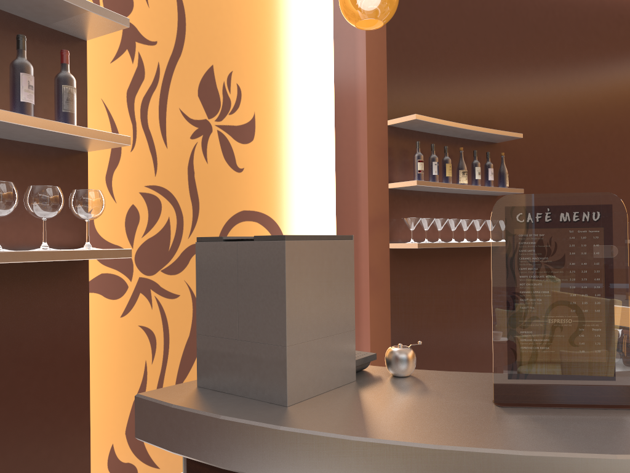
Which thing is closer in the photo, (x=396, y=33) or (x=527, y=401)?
(x=527, y=401)

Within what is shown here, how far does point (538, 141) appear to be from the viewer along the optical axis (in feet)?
15.9

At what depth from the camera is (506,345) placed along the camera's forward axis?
108cm

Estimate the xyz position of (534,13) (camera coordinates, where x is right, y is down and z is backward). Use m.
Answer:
(1.95, -1.98, -4.86)

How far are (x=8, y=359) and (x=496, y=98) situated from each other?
4.08 m

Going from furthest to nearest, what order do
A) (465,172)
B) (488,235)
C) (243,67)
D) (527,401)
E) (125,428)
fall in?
(488,235) → (465,172) → (243,67) → (125,428) → (527,401)

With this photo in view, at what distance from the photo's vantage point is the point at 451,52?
4317 mm

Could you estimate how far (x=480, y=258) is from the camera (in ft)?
14.7

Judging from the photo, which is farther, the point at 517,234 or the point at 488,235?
the point at 488,235

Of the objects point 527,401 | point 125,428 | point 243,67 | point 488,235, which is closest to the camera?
point 527,401

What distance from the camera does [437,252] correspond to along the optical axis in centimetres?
418

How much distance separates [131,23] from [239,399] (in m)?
2.76

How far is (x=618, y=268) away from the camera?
1.06 metres

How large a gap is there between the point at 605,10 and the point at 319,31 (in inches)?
113

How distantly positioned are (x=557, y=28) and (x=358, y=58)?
1836 millimetres

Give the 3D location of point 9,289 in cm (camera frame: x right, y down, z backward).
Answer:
(-106, 18, -190)

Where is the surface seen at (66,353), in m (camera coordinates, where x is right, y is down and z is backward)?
(-0.95, 0.45, -2.08)

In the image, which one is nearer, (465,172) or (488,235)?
(465,172)

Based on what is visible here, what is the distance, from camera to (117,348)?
3.10 m

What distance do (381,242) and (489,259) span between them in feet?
3.85

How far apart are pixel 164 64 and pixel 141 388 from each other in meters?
1.96

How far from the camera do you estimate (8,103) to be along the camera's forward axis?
1904 millimetres

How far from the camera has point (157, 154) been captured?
3316mm
